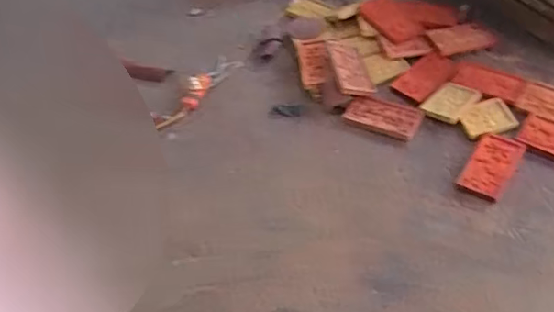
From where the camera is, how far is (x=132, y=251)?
1.677m

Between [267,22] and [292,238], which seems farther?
[267,22]

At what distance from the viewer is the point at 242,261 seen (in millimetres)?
1582

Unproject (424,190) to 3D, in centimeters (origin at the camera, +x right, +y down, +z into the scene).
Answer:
(46.5, 10.8, 163.6)

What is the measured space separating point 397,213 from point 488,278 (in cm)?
33.9

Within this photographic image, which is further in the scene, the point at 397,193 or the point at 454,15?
the point at 454,15

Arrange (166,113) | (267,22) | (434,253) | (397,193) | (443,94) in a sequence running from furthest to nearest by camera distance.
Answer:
(267,22) → (166,113) → (443,94) → (397,193) → (434,253)

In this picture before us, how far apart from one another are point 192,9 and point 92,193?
38.42 inches

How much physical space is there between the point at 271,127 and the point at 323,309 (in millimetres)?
744

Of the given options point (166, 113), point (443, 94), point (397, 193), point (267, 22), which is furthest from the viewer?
point (267, 22)

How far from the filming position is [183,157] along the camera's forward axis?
194.0cm

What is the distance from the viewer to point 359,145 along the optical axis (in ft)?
5.881

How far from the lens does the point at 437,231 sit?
152.3 centimetres

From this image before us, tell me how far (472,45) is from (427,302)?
1.080m

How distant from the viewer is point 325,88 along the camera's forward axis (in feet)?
6.341

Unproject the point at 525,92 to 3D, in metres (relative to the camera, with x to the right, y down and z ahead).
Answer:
(0.874, -0.226, 1.805)

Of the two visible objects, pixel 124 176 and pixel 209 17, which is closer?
pixel 124 176

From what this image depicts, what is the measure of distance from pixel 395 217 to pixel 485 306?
382mm

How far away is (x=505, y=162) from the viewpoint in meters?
1.628

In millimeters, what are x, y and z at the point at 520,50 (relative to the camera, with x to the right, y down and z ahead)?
(923, -398, 1955)

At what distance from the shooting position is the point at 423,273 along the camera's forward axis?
1445 millimetres

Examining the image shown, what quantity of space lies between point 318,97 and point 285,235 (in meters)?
0.555

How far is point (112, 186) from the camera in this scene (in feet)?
6.178
